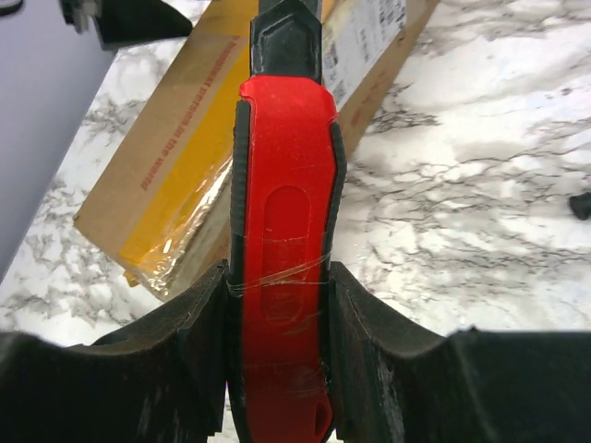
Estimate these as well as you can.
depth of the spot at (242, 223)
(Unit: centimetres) about 10.1 centimetres
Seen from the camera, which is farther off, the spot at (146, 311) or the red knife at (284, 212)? the spot at (146, 311)
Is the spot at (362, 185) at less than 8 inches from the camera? no
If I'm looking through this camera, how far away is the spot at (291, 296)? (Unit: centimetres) about 10.8 centimetres
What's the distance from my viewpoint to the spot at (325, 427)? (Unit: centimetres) about 12.1 centimetres
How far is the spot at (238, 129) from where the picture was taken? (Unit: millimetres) about 98 millimetres
